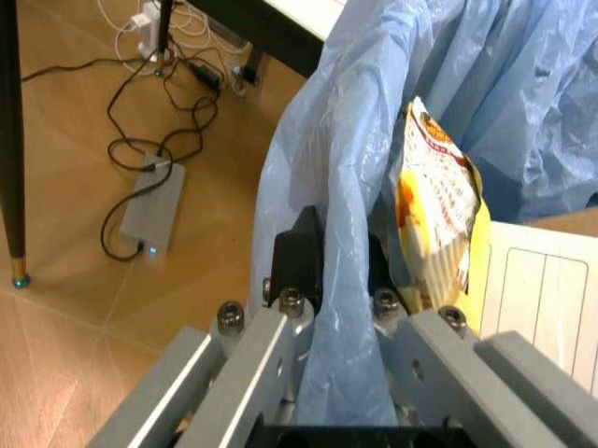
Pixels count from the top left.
> In three-dimensional space, how far apart are the spot at column 246, row 176 and the spot at column 263, row 28? Answer in mm. A rough figure will do. Leave out the unit.
920
> As seen in the photo, which lies farther from the camera: the spot at column 193, row 231 or the spot at column 246, row 176?
spot at column 246, row 176
> How far is the spot at column 193, row 231 located from the spot at column 200, row 155? Answer in mm. A rough figure will do. Leave out the unit.
264
> What is the distance between the spot at column 160, row 272 and the spot at column 154, row 244, measured point to point? Answer in mm. A rough figure will do. Leave out the unit.
65
> The spot at column 263, row 28 and the spot at column 160, row 272: which of them is farther from the lens?
spot at column 160, row 272
